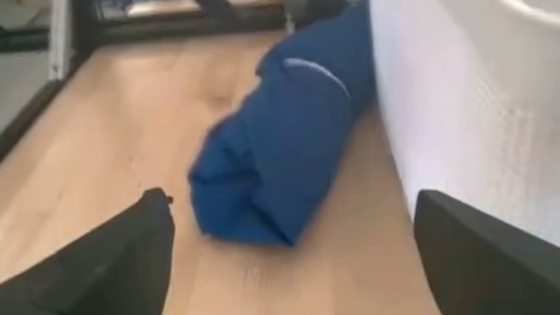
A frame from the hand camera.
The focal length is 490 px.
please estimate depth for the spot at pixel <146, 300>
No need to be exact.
Roughly 8 cm.
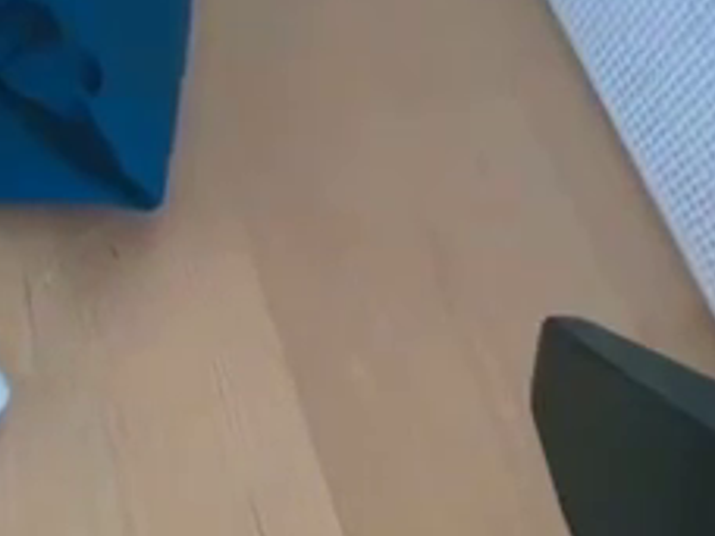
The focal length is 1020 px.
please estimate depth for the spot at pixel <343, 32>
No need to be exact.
Roughly 31 cm.
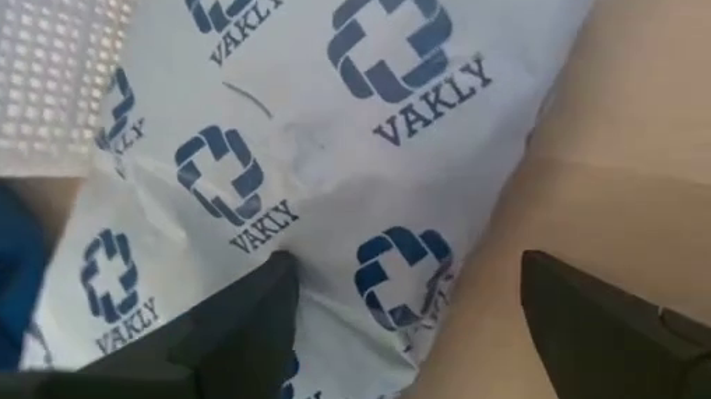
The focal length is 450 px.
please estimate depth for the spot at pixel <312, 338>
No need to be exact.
Roughly 10 cm.
